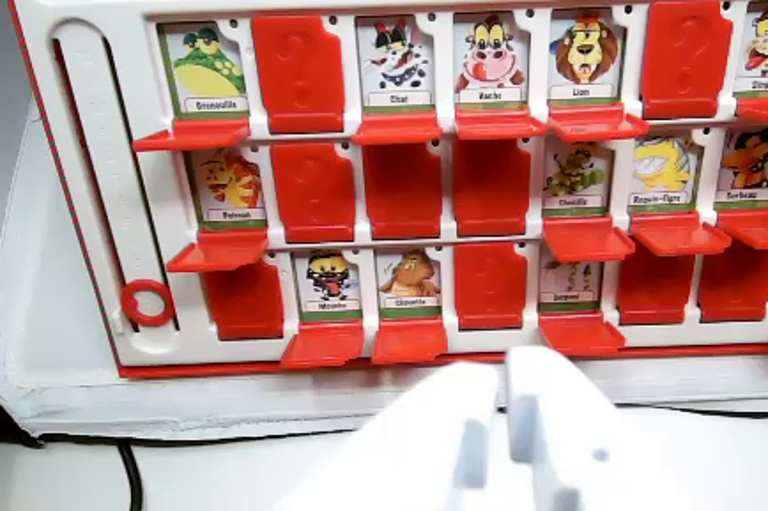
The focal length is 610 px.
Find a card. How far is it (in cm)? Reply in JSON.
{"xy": [204, 61], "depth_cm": 20.3}
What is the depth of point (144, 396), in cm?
25.6
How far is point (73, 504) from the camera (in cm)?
25.3
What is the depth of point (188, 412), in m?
0.254
